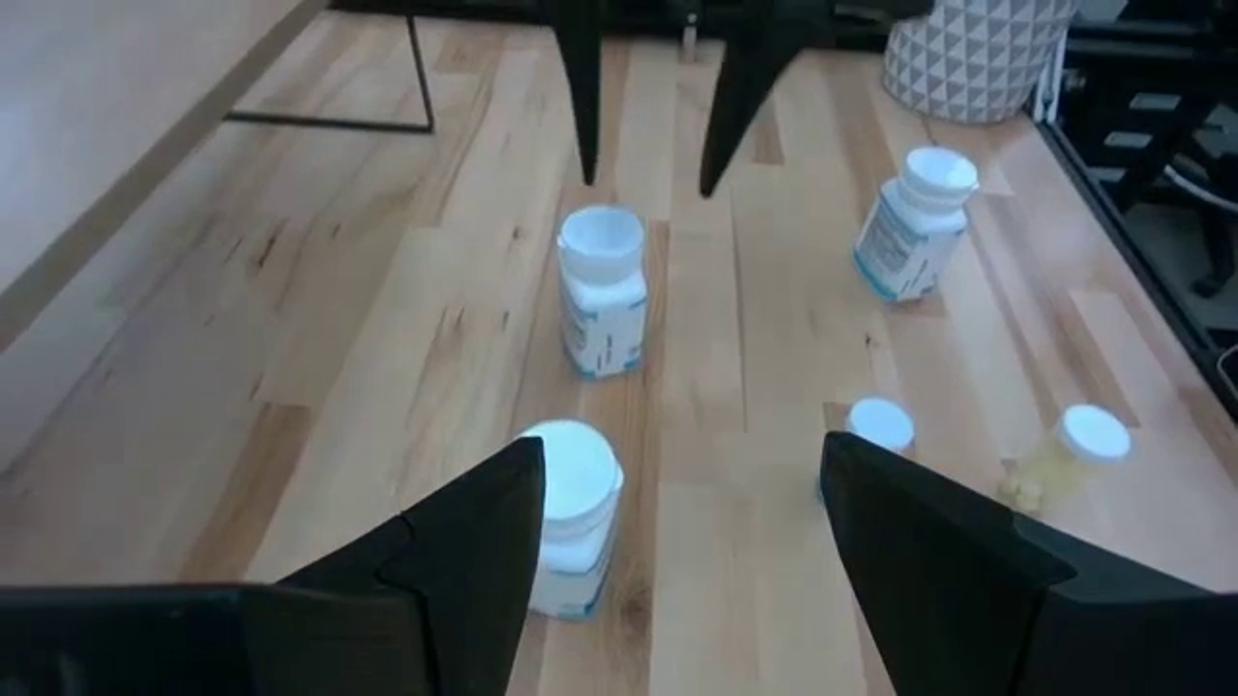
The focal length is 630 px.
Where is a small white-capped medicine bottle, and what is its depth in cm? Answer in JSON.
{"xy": [583, 464], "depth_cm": 21.5}
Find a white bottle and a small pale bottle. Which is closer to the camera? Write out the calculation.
White bottle: at (917, 219), depth ~ 35.6 cm
Small pale bottle: at (1080, 451), depth ~ 26.1 cm
Depths: 26.1 < 35.6
Closer: small pale bottle
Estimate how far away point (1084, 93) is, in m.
0.645
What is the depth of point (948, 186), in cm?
34.0
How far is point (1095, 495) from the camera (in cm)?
31.3
